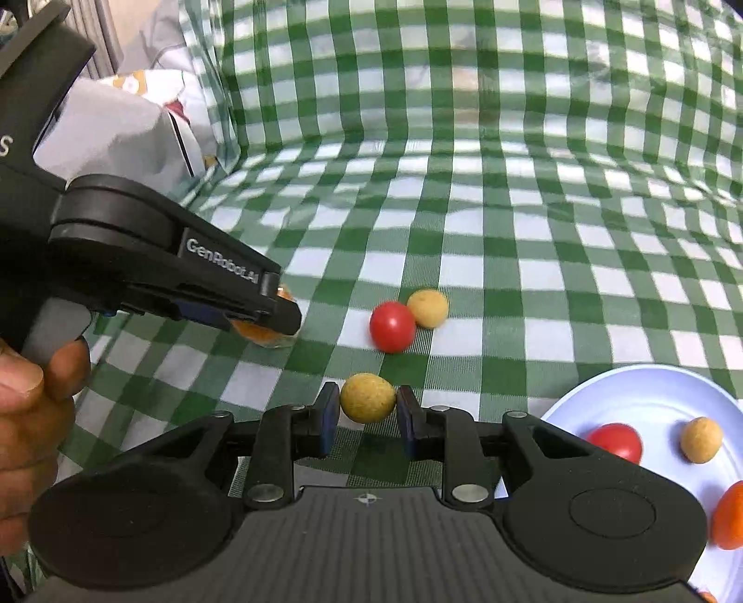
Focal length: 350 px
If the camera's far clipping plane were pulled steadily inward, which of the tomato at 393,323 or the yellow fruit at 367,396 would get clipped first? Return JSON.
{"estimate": "the tomato"}

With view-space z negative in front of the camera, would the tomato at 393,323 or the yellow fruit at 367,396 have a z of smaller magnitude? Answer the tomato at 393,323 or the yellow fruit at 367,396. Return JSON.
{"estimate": "the yellow fruit"}

